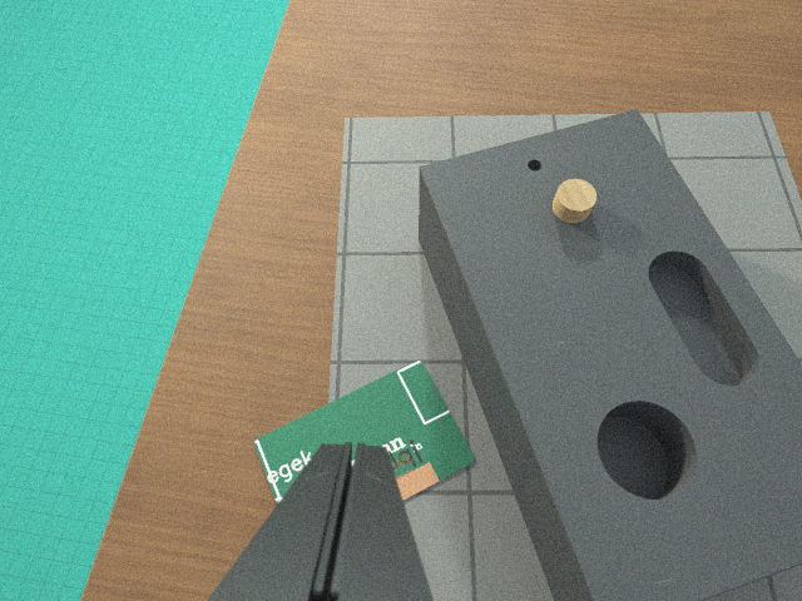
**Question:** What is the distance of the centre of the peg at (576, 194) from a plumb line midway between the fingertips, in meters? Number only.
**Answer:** 0.141

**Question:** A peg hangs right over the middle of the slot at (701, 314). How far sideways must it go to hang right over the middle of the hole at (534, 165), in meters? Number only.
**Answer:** 0.090

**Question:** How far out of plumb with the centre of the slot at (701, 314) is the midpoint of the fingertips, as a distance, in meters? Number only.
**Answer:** 0.138

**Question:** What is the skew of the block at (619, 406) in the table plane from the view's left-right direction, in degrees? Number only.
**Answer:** 73

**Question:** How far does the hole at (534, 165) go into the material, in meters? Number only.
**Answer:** 0.005

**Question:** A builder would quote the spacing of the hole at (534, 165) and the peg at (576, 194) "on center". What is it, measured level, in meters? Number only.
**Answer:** 0.025

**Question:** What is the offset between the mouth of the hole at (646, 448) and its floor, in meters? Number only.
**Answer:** 0.024

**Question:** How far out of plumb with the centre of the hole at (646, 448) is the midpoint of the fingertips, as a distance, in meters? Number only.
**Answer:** 0.093

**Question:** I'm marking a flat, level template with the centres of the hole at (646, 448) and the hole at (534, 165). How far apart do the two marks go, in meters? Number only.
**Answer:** 0.123

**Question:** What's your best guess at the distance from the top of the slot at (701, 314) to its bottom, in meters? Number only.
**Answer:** 0.011

